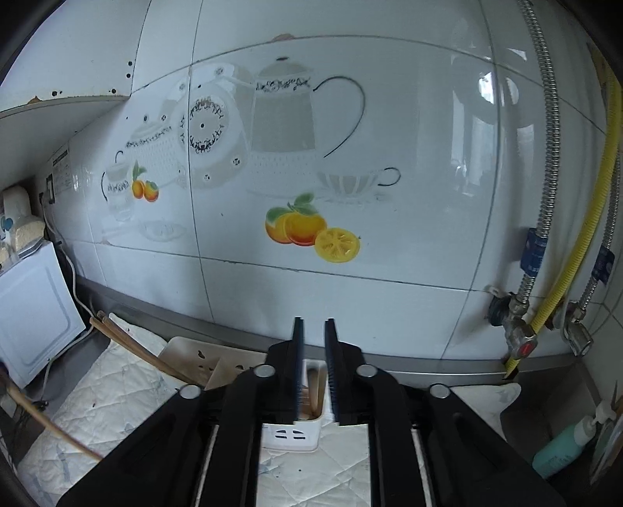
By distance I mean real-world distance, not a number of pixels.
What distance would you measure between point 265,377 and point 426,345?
262 mm

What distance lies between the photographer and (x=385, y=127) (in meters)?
0.181

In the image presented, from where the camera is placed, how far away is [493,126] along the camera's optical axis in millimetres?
148

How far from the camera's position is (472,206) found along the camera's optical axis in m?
0.189

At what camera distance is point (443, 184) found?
7.44 inches

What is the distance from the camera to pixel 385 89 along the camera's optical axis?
0.165m

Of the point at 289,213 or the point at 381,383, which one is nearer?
the point at 381,383

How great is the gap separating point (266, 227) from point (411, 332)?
0.209 metres

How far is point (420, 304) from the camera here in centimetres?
24.7

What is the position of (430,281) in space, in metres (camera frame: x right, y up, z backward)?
(0.128, -0.017, -0.233)

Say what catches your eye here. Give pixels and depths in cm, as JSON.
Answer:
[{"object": "white slotted plastic holder", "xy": [290, 431], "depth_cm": 22.5}]

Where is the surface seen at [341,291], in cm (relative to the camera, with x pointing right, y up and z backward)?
(3.4, -2.9, -26.3)

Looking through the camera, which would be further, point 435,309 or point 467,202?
point 435,309

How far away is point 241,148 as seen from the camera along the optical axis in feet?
0.716

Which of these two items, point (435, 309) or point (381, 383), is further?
point (435, 309)

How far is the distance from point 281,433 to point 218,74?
41.0cm

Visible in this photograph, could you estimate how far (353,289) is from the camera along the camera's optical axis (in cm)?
25.9

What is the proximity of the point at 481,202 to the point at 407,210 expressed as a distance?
80 millimetres
